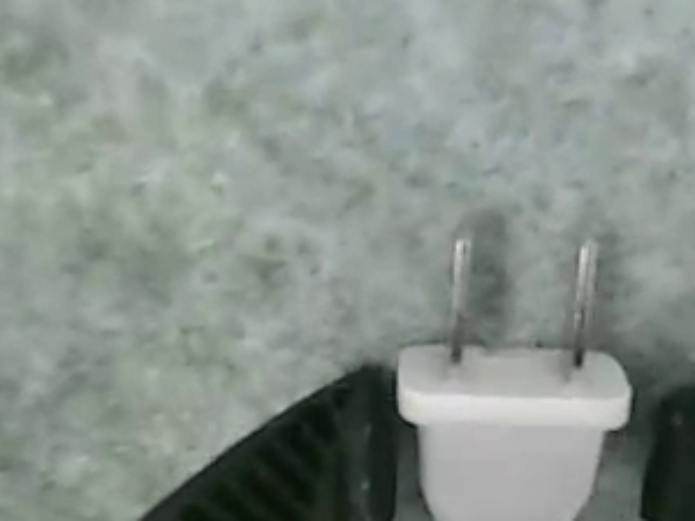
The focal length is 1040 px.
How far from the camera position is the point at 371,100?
0.355 feet

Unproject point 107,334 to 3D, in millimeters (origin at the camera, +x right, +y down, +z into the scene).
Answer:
(-26, 8, 120)

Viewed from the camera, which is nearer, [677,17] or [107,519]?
[677,17]

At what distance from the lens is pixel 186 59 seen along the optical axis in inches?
4.24

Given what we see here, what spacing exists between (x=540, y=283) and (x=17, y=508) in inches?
2.63

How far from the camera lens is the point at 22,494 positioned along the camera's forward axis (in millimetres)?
129

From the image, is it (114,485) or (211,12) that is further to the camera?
(114,485)

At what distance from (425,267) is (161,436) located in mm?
37

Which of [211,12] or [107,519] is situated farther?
[107,519]

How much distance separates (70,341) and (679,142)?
0.230 feet

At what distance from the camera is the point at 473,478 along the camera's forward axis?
11.4cm

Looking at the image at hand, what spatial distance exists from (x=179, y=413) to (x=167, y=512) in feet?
0.075

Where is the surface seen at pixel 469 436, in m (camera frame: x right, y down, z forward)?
(0.013, 0.019, 0.112)

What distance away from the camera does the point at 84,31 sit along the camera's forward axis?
0.107 metres

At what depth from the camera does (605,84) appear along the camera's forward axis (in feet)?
0.346

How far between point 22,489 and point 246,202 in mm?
45

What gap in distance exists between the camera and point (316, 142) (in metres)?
0.110

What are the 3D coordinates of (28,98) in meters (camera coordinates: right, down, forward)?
(-0.032, -0.016, 0.111)

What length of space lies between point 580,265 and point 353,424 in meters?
0.030

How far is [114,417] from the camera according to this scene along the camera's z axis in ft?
0.409

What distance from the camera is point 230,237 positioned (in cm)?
11.5
